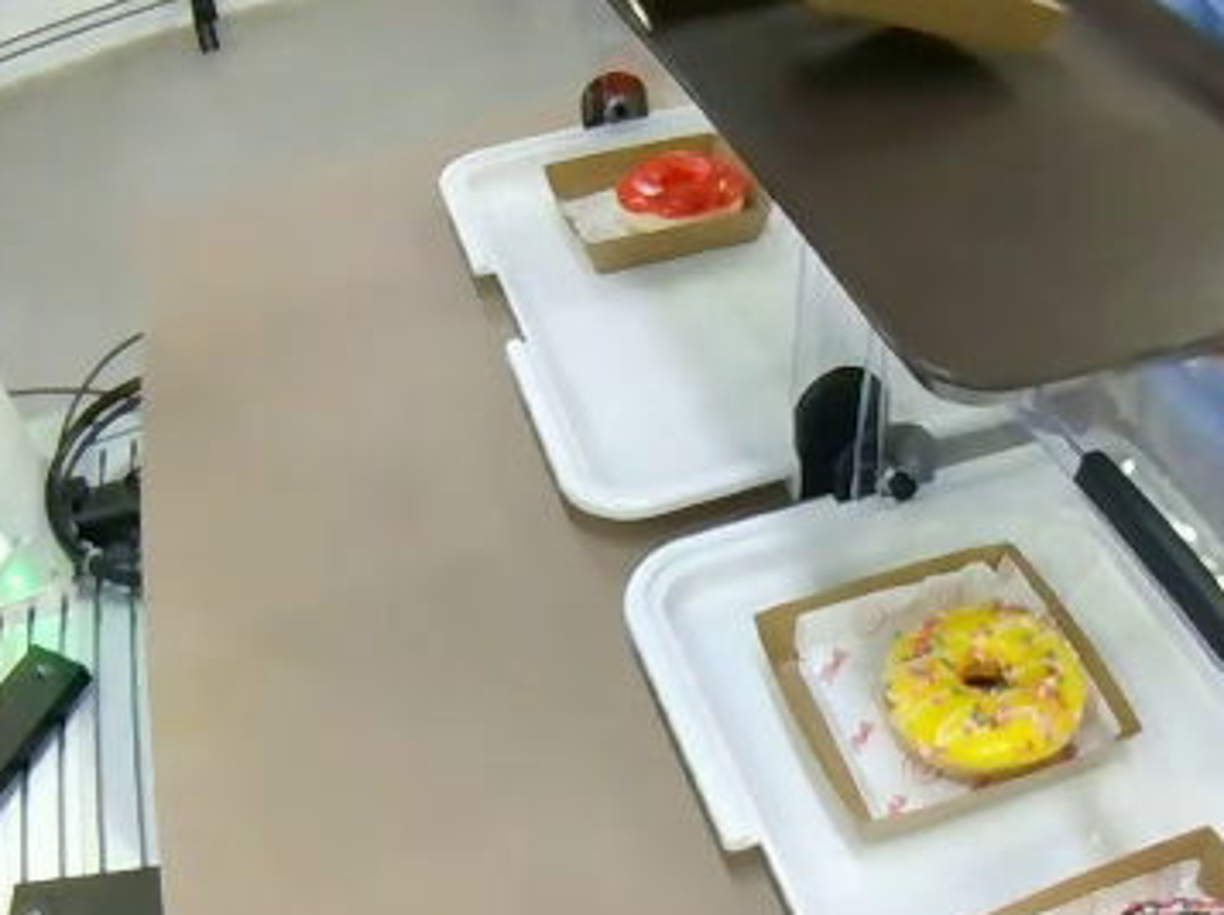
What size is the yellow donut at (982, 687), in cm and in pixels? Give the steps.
Physical size ≈ 9.2 cm
Opposite edges: (886, 693), (1085, 693)
Size in the image = 1085 − 886 = 199 px
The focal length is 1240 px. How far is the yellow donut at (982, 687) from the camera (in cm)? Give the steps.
Distance from the camera = focal length × physical size / size in the image = 1240 × 9.2 / 199 = 57.3 cm
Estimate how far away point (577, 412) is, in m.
0.742
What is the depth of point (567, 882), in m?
0.539
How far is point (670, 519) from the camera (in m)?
0.681
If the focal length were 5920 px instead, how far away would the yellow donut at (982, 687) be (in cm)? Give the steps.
Distance from the camera = focal length × physical size / size in the image = 5920 × 9.2 / 199 = 273.7 cm
